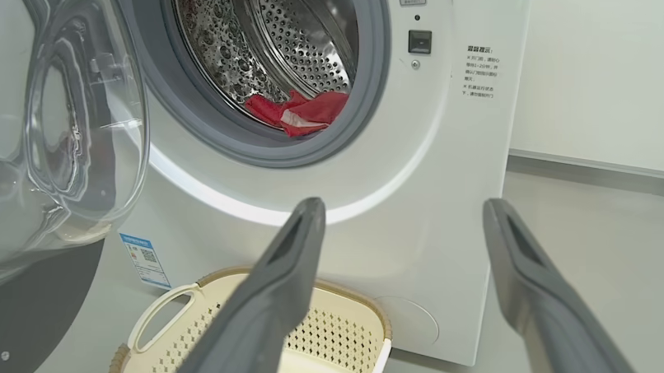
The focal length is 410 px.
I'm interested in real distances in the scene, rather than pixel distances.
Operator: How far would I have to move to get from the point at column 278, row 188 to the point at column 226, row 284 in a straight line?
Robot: 6.3in.
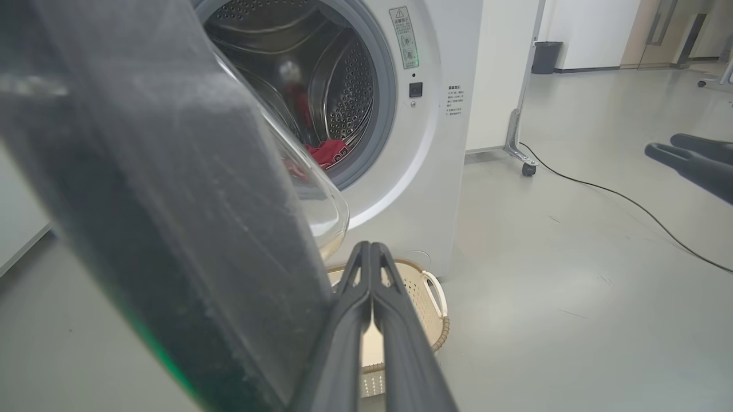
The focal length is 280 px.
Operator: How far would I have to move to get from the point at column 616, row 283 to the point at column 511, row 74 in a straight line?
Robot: 30.7in.
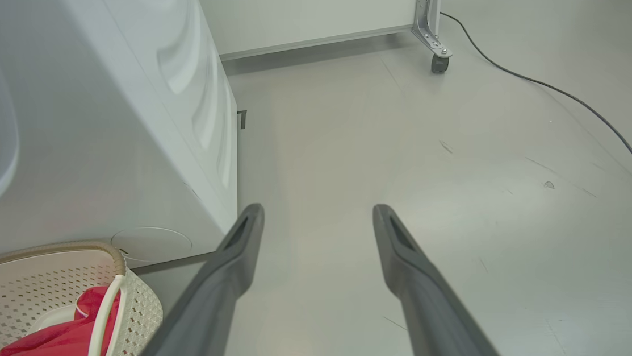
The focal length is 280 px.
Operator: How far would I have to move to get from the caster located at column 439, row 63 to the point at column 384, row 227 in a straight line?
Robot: 32.2in.
